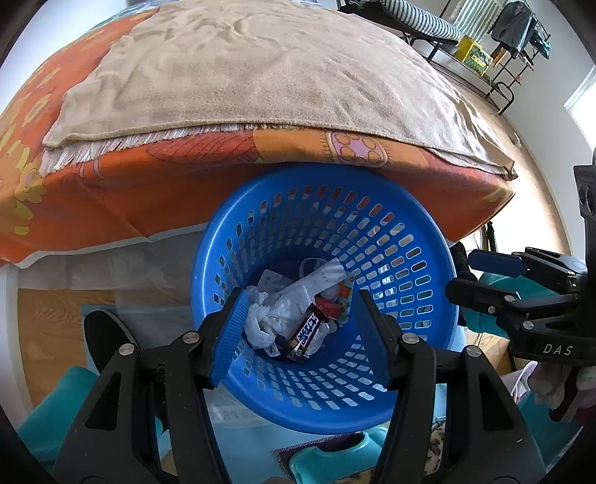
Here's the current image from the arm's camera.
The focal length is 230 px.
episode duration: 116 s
- distance from camera to the round blue perforated plastic basket at (x=405, y=268)?
- 26.7 centimeters
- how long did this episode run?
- The episode ran for 116 seconds.
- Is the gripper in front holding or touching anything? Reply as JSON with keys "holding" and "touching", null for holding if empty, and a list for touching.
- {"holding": "blue basket", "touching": ["blue basket"]}
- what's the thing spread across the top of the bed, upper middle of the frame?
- tan fringed blanket
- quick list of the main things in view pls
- basket, wrappers, plastic bag, bed, blanket, patterned sheet, clothes rack, gripper
